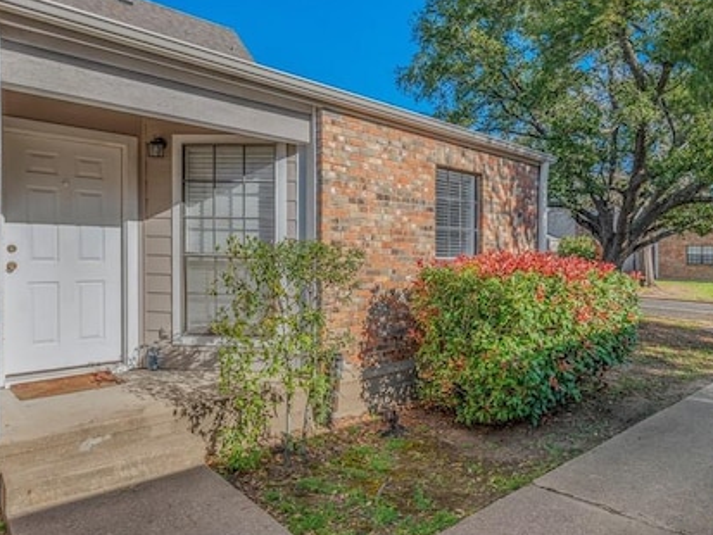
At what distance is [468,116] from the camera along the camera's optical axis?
10.8m

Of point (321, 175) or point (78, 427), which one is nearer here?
point (78, 427)

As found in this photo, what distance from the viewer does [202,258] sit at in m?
5.21

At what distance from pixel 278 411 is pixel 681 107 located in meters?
8.05

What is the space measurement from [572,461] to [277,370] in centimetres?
237

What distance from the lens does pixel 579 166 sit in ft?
31.9

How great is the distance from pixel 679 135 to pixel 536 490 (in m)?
7.75

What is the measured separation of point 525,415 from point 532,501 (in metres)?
1.41

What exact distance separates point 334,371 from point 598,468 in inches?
91.2

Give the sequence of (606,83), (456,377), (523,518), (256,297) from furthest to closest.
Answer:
(606,83), (456,377), (256,297), (523,518)

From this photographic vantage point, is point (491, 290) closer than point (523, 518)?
No

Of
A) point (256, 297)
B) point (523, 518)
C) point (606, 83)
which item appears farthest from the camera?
point (606, 83)

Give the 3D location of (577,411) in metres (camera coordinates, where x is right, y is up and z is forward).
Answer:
(2.27, -1.47, 5.31)

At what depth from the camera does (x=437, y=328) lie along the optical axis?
16.9 ft

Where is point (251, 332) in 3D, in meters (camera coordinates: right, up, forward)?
(-0.82, -0.50, 4.19)

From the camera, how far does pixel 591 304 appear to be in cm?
519

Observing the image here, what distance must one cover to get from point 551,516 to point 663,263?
27.1 m

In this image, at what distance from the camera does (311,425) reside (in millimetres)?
4751

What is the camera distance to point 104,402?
4.05 meters

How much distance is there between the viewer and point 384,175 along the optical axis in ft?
18.0

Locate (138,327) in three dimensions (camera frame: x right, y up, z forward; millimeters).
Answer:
(-2126, -577, 5266)

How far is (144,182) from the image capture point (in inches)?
207
